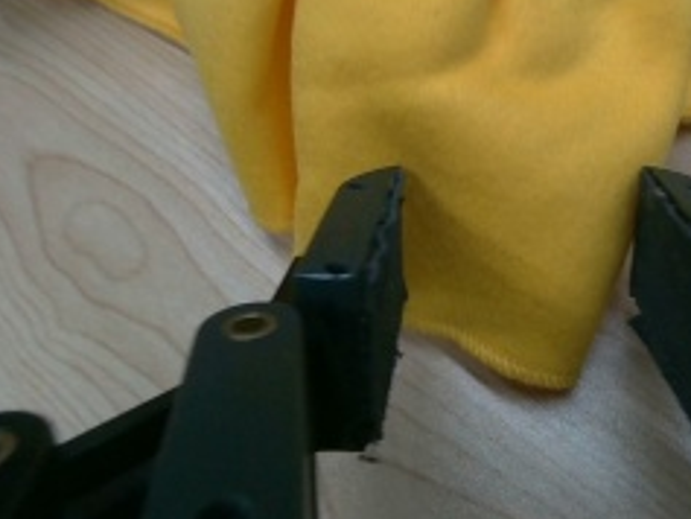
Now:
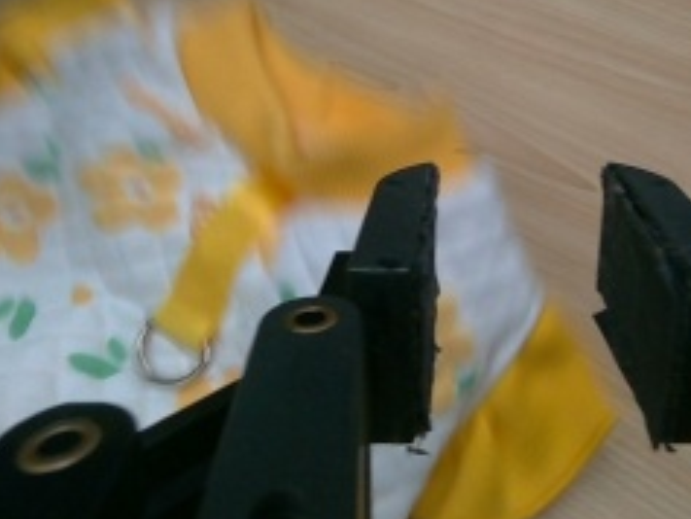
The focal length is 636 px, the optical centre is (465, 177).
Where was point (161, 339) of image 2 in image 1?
out of view
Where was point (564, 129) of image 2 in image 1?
out of view
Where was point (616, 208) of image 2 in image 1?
on the gripper
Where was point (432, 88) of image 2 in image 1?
out of view
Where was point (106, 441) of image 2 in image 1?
on the gripper
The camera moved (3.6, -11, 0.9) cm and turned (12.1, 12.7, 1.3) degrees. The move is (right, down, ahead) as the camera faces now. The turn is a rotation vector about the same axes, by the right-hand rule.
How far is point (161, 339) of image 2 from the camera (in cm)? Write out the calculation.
In image 1: out of view, so can't triangulate
Depth by eye ≈ 18.2 cm
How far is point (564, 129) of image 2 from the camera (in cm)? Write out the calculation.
In image 1: out of view, so can't triangulate
Depth by eye ≈ 26.8 cm
